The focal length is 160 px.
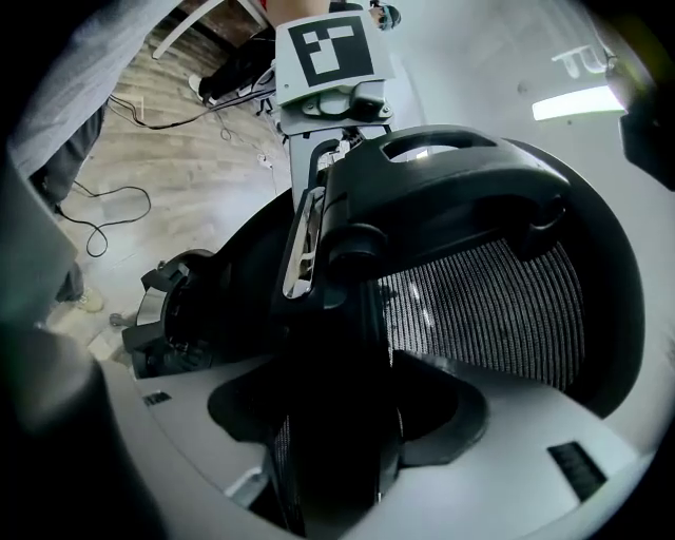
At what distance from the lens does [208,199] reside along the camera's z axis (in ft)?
3.927

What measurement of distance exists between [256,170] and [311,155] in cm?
237.7

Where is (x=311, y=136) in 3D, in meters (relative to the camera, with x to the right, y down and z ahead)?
(-0.029, -0.145, 0.143)

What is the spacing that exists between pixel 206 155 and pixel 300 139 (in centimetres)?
191.4

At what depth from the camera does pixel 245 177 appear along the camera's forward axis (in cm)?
166.1

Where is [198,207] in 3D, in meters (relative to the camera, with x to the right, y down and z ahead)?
(-1.247, -0.562, 1.105)

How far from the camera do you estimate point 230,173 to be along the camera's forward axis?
144.4 cm

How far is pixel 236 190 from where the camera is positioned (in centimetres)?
153.7

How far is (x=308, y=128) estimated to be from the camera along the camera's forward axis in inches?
5.40

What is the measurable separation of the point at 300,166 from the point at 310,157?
15 millimetres

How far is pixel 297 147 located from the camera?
0.483ft

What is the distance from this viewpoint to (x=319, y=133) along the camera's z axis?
14.2cm

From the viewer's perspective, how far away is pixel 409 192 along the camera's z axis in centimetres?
6.2

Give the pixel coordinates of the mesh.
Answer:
[496, 305]
